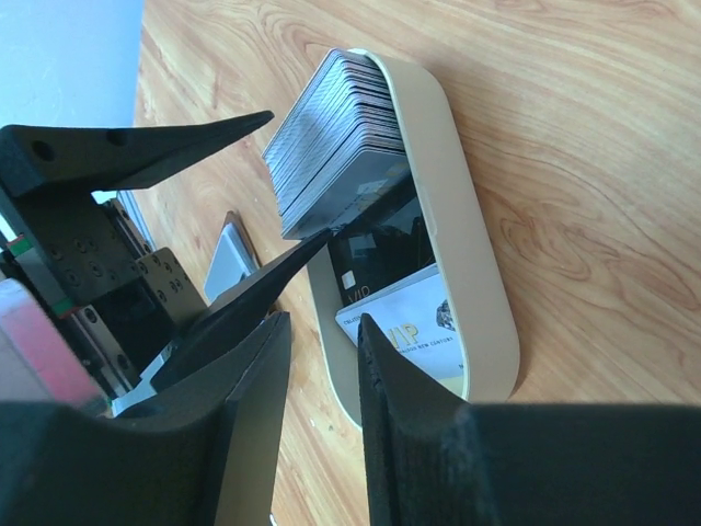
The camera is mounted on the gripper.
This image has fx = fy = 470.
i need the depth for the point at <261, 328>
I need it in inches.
5.0
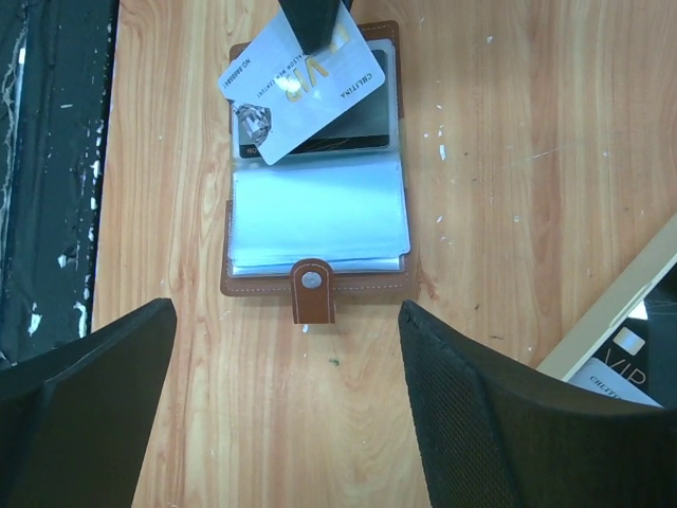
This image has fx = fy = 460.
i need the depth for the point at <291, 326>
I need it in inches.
10.3
